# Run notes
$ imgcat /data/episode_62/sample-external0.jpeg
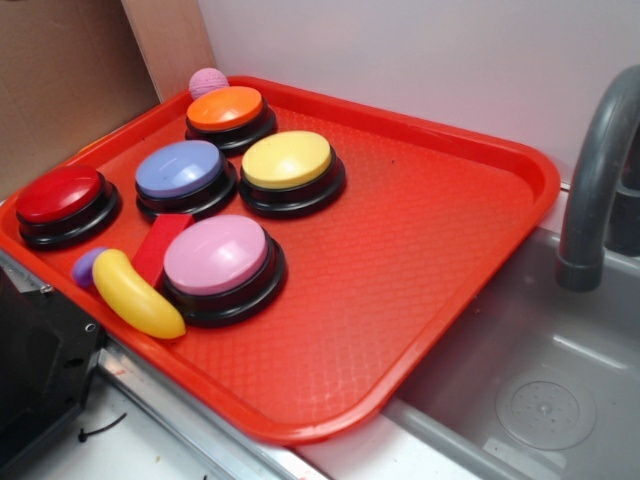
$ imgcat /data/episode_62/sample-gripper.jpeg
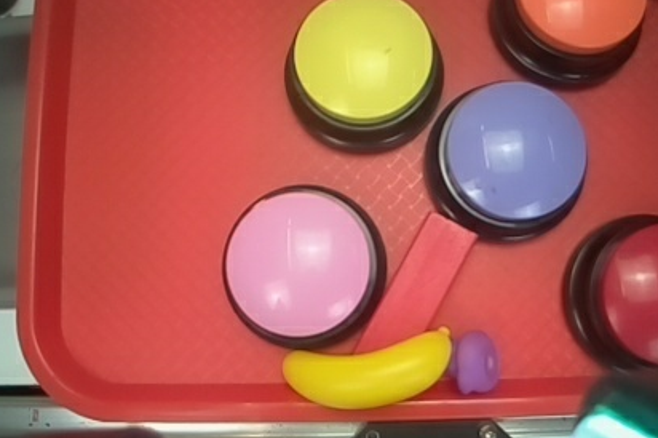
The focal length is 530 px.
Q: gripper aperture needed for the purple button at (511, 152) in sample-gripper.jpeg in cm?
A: approximately 7.6 cm
